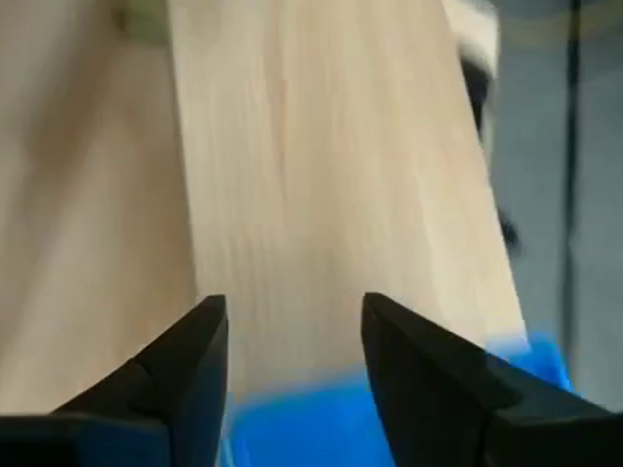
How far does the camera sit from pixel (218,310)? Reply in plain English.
The camera is separated from pixel (218,310) by 0.095 m.

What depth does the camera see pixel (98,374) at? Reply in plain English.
Seen from the camera, pixel (98,374) lies at a depth of 0.304 m.

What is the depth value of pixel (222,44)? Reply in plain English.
Pixel (222,44) lies at roughly 0.244 m from the camera.

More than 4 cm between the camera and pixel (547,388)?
yes

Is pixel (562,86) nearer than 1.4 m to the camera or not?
no

